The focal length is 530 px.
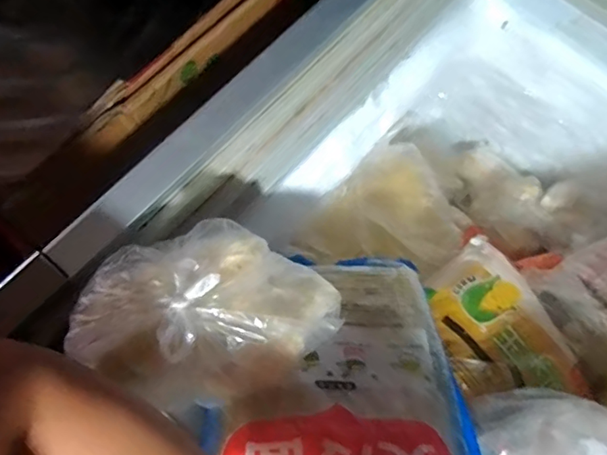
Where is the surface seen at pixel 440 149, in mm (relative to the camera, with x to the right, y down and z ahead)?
(274, -156, 1063)

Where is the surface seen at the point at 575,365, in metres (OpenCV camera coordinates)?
(0.295, 0.150, 0.585)

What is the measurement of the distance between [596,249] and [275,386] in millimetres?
500

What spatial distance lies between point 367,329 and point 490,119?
581 mm

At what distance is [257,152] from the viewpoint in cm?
51.8

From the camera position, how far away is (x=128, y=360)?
399mm

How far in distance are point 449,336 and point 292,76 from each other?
31.5 cm

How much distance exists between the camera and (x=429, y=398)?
0.462 meters

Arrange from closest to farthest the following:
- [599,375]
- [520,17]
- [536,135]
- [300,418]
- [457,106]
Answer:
1. [300,418]
2. [599,375]
3. [520,17]
4. [536,135]
5. [457,106]

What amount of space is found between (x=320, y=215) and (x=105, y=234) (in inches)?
10.87

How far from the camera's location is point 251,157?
0.516 meters

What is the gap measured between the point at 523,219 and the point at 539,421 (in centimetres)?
42.0

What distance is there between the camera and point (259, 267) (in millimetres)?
427

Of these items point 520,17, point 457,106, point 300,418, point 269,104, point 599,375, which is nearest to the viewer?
point 300,418

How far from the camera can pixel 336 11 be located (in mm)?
543

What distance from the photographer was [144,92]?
21.90 inches

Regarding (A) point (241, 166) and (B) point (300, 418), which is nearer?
(B) point (300, 418)

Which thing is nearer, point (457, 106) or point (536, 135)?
point (536, 135)

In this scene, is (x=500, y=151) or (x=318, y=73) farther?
(x=500, y=151)

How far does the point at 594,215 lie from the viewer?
840 millimetres

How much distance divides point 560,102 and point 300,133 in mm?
462

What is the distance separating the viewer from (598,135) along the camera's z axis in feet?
2.507

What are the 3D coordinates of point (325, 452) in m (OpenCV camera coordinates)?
(0.016, 0.174, 0.408)
